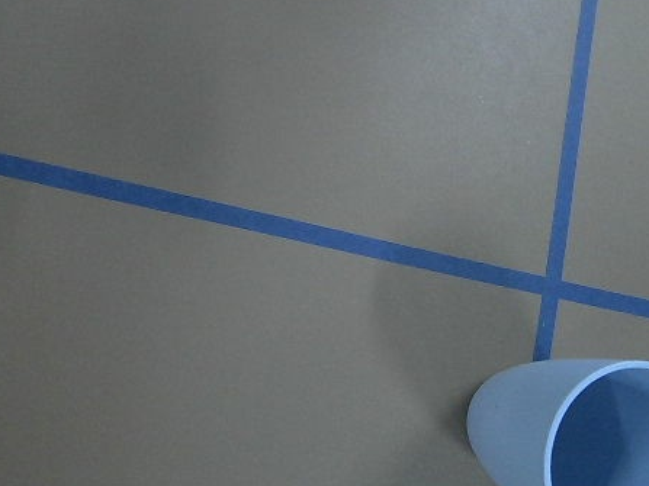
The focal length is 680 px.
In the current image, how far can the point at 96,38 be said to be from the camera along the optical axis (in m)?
0.327

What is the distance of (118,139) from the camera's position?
12.81 inches

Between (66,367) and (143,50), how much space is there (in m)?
0.154

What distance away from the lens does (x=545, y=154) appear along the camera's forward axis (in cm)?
36.7

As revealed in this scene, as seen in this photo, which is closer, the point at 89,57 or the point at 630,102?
the point at 89,57

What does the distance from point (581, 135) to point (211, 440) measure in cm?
25.5

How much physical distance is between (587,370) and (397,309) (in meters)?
0.110

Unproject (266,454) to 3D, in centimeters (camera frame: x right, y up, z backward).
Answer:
(-2.8, -10.2, -32.5)

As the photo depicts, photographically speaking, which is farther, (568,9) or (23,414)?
(568,9)

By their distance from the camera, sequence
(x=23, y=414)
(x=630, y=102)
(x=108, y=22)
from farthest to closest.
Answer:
(x=630, y=102) > (x=108, y=22) > (x=23, y=414)

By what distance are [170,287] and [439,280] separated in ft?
0.443

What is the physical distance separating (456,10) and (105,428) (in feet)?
0.908

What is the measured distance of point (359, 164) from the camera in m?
0.346

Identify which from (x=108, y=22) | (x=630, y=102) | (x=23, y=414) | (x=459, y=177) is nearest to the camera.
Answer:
(x=23, y=414)

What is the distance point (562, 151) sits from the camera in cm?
36.9

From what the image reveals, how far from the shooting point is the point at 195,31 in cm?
33.7

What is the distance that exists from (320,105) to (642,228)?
0.639 feet

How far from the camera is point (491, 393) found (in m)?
0.317

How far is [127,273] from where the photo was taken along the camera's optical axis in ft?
1.053

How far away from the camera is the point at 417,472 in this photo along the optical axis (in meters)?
0.338

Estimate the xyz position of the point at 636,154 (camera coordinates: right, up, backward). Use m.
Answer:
(0.178, 0.051, -0.378)

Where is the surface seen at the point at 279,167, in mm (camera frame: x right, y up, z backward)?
(-22, 38, -339)

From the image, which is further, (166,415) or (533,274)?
(533,274)
